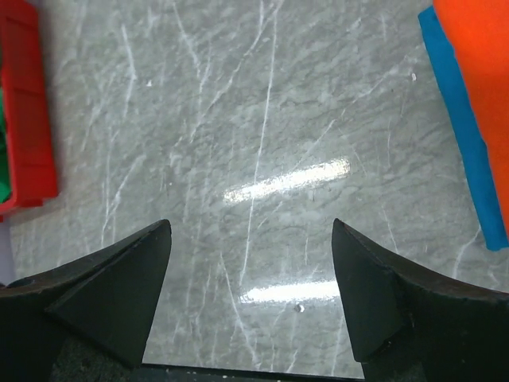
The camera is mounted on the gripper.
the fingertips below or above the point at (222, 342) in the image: Above.
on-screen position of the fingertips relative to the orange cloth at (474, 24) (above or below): Below.
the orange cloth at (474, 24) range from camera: 9.4 inches.
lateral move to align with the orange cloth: Right by 6.7 inches.
